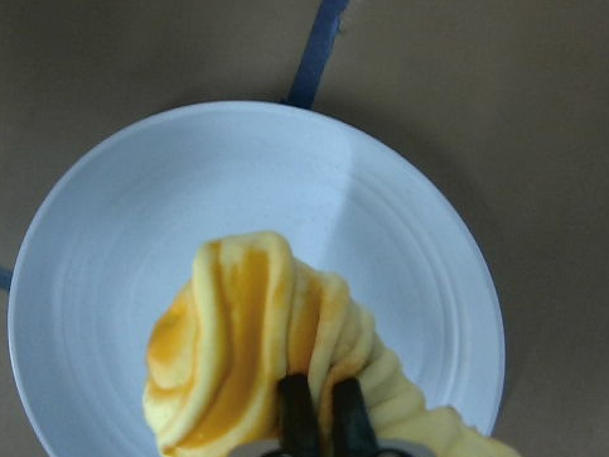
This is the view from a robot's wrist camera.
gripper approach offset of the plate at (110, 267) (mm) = 97
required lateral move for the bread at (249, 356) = left
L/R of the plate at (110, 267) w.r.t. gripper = left
